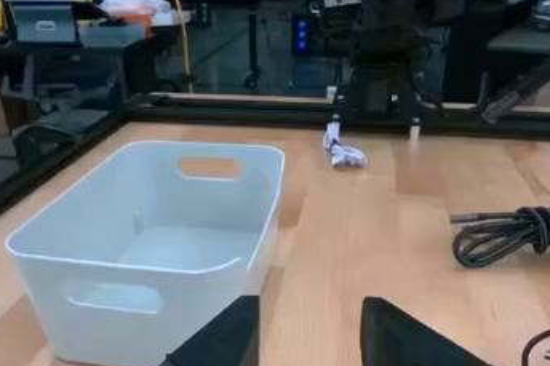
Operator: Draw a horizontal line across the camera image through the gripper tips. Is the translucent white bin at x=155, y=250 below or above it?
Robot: above
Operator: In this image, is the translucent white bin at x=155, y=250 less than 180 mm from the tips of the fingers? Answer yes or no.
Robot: no
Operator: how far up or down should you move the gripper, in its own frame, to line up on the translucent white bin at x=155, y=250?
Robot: 117 mm down
